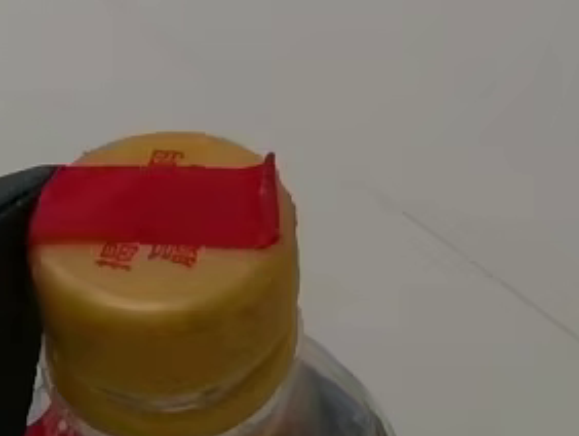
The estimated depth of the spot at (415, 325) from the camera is 11 inches.
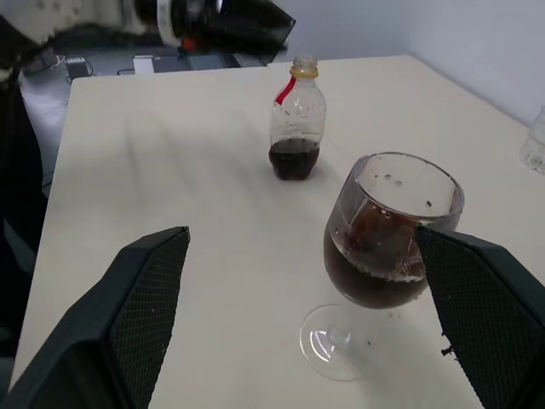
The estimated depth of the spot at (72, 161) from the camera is 18 inches.
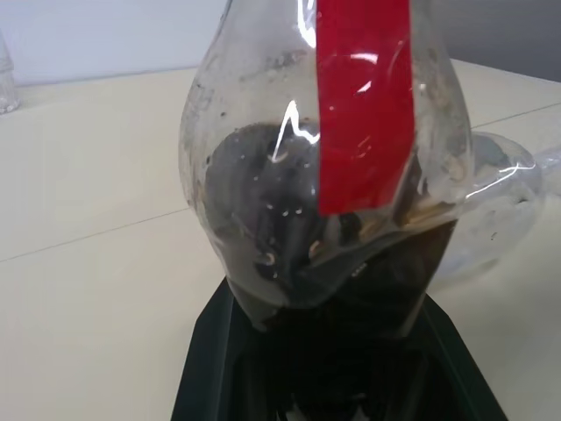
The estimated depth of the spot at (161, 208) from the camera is 9 inches.
